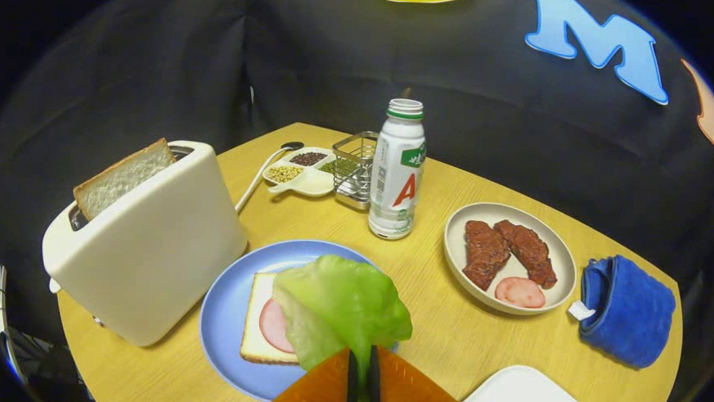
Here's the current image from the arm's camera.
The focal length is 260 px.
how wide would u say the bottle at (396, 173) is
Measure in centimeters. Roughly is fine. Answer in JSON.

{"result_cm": 6}

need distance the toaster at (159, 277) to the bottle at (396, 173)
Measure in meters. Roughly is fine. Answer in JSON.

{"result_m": 0.32}

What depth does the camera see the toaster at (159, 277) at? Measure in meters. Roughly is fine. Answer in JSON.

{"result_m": 0.22}

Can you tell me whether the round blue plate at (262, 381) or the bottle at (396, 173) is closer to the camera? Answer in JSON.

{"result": "round blue plate"}

